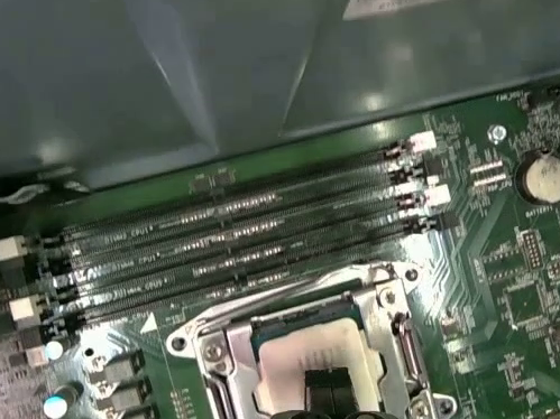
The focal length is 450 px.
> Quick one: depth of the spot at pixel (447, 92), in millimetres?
162
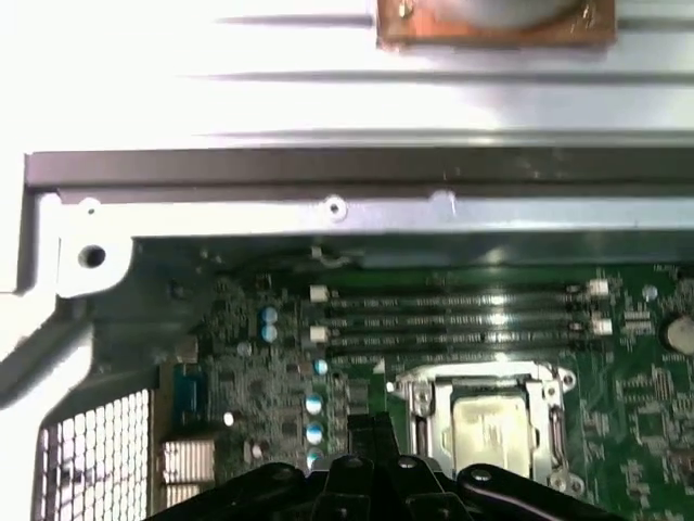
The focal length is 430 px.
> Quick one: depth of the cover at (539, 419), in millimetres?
225
